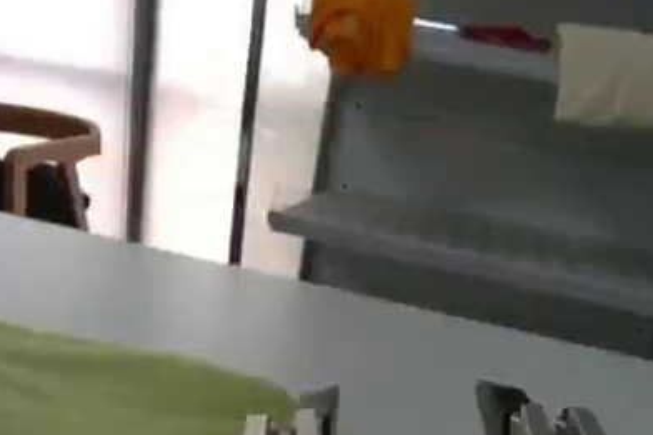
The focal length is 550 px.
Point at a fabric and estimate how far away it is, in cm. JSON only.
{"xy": [620, 65], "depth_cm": 90.4}
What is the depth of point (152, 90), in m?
1.696
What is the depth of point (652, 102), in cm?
90.9
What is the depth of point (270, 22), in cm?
96.4
